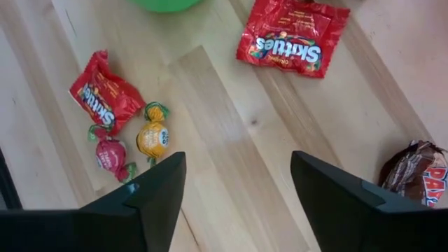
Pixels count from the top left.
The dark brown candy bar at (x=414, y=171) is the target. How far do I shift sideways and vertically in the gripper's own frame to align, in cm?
13.4 right / 3.8 down
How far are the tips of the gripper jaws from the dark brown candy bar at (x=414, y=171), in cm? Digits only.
14.8
